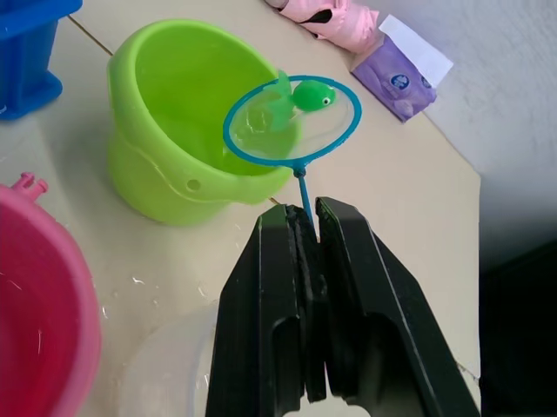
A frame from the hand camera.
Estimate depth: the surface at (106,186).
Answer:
23.1 centimetres
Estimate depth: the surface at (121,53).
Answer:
17.0 centimetres
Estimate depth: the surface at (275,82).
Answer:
19.8 centimetres
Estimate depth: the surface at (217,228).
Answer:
26.7 centimetres
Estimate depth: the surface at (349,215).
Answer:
7.8 centimetres
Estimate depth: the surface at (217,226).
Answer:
26.8 centimetres
